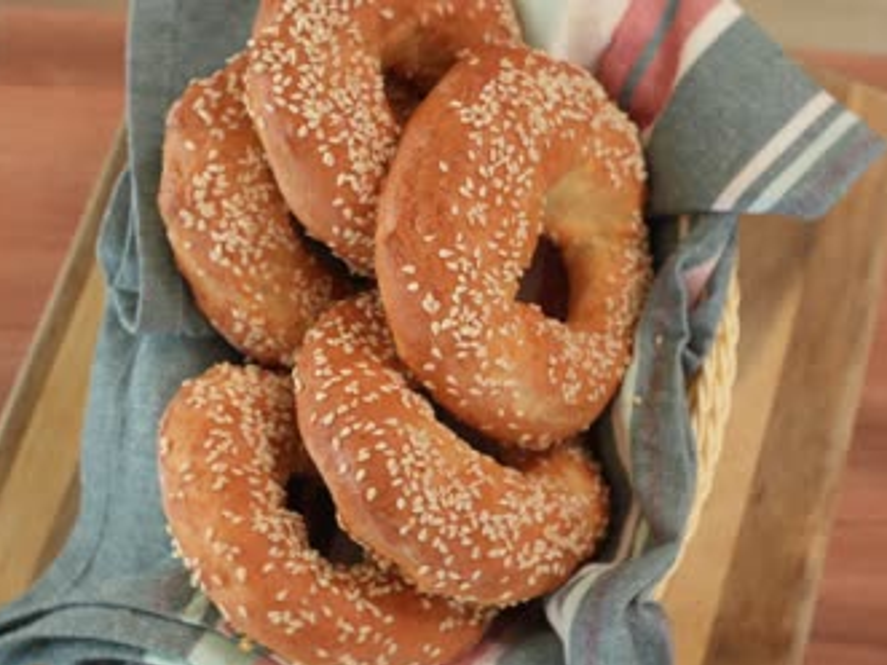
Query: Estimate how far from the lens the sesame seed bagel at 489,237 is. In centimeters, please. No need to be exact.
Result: Roughly 56cm.
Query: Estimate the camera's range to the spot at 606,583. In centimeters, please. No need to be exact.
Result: Roughly 56cm.
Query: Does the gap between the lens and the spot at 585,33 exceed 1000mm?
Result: No.
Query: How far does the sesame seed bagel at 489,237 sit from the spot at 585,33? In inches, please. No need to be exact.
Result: Roughly 4in.
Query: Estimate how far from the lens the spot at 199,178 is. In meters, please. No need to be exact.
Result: Roughly 0.57m.
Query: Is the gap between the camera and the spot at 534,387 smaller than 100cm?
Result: Yes.
